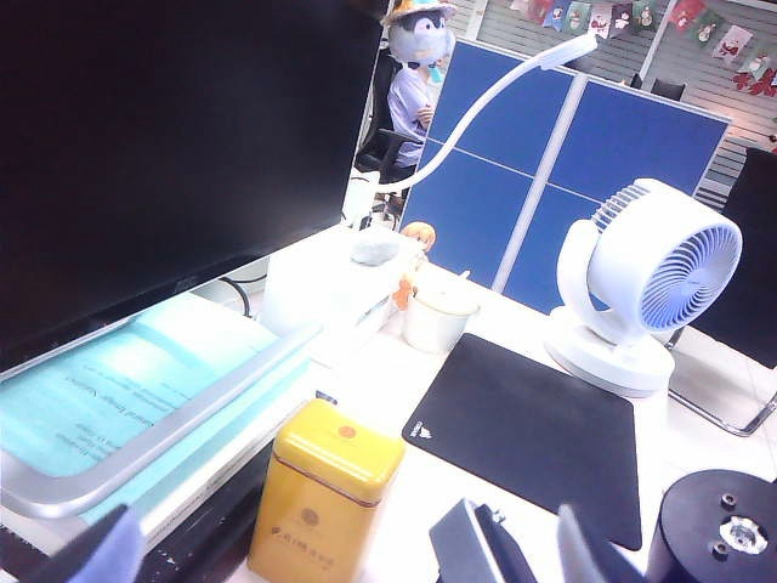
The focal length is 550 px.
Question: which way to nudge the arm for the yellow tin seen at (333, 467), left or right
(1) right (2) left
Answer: (2)

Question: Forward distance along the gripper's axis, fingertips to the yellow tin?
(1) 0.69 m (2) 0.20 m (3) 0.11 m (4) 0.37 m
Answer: (2)

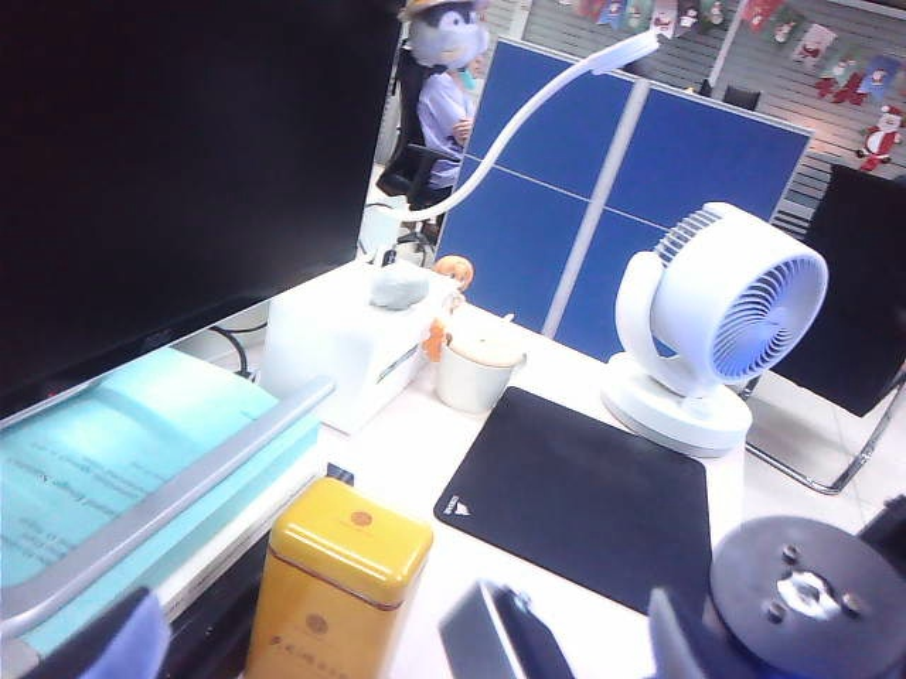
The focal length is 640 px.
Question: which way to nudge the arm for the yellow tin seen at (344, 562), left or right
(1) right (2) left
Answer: (2)

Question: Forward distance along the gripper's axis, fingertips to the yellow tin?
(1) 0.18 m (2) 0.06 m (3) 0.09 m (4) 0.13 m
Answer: (1)

